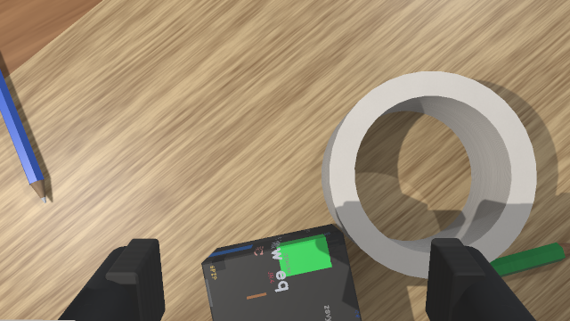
[request] Along the viewing direction, how far away is the pencil at pixel (531, 259)? Give it in metres. No need to be exact. Digits only.
[reply] 0.26
[request] From the camera, how far is the box at pixel (283, 278)? Give it in metres. No need to be exact. Digits only.
[reply] 0.22
[request] How far does the point at (278, 186) lie from the point of view of this shot? Give it in metres. No need to be exact. Digits only.
[reply] 0.27
[request] The point at (240, 73) — depth? Give it in metres. No need to be exact. Digits only.
[reply] 0.28
[request] What's the straight distance from the point at (402, 257) over to the pencil at pixel (531, 259)? Give it in metres. No need to be exact. Digits only.
[reply] 0.09
[request] Give me the depth of the point at (402, 257). Give it in metres. No need to be exact. Digits only.
[reply] 0.22
